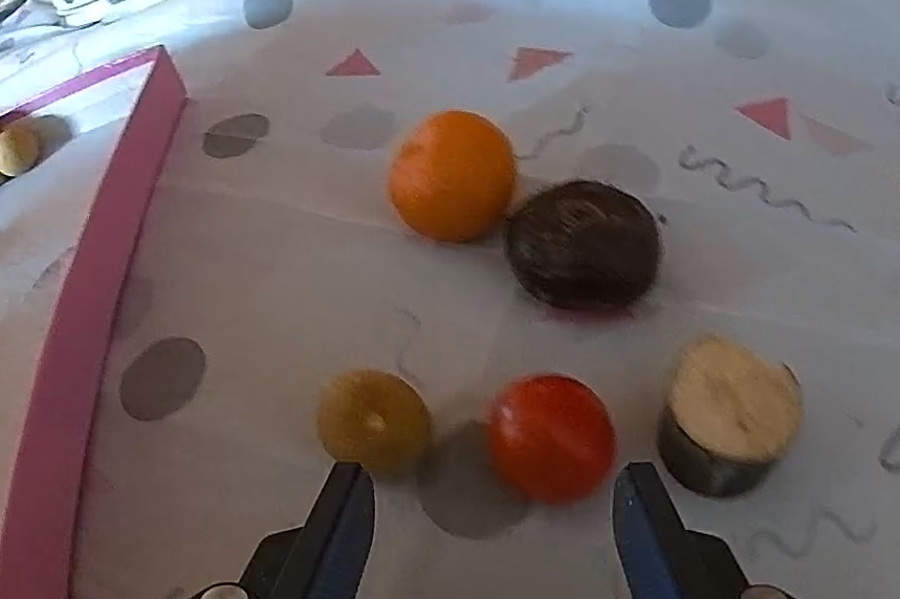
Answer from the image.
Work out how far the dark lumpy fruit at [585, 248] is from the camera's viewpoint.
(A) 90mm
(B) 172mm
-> B
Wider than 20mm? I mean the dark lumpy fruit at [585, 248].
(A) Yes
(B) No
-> A
